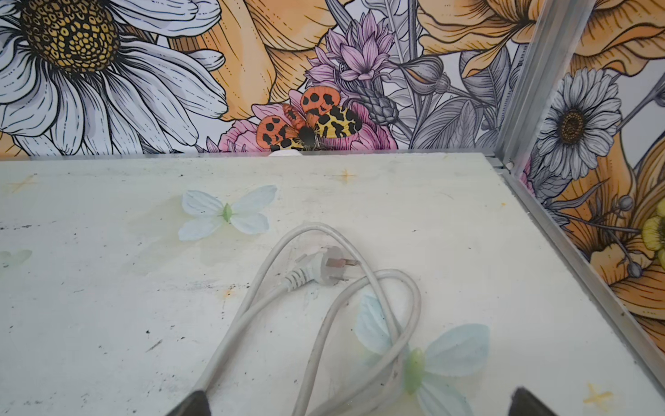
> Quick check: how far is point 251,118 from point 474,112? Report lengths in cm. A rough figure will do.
Around 33 cm, point to point.
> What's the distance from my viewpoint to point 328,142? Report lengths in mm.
472 mm or so.
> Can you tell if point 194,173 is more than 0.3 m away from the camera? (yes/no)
Yes.
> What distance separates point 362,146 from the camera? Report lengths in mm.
Somewhere near 475 mm.
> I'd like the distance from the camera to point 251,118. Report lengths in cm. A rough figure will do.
Close to 45 cm.
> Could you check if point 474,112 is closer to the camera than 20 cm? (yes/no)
No.
